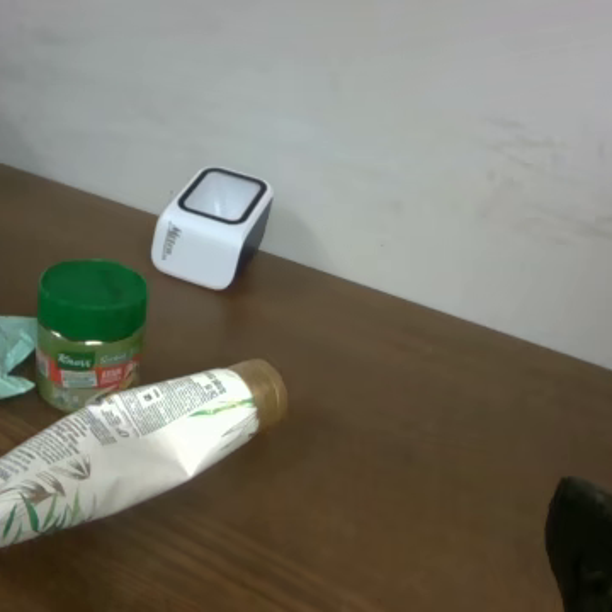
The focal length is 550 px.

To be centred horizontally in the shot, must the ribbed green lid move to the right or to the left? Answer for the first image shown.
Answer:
right
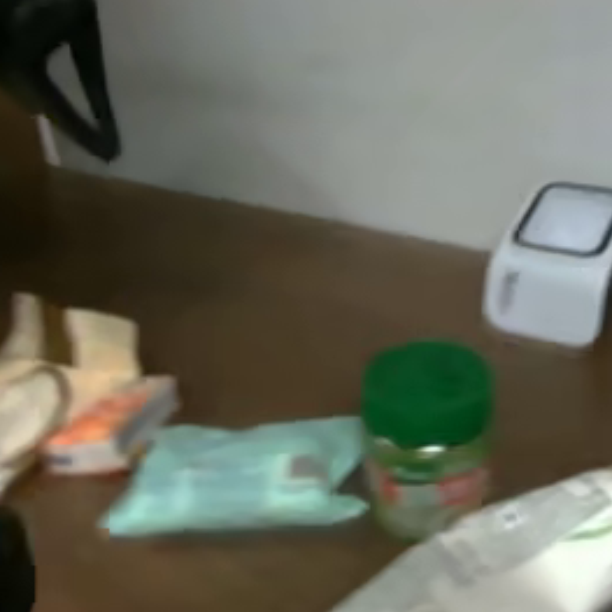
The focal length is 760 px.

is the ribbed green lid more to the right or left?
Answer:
right
